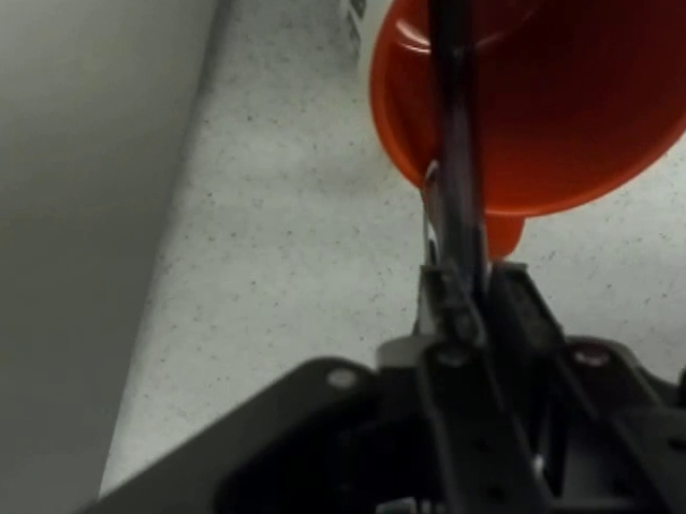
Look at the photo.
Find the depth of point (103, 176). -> 27.4 cm.
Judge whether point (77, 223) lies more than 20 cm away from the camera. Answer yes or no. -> Yes.
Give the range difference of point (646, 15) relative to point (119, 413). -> -15.6 cm.
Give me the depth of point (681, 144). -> 31.6 cm.
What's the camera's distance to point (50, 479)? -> 37.3 cm.
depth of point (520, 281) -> 16.2 cm.
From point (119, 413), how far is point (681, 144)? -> 26.5 cm.
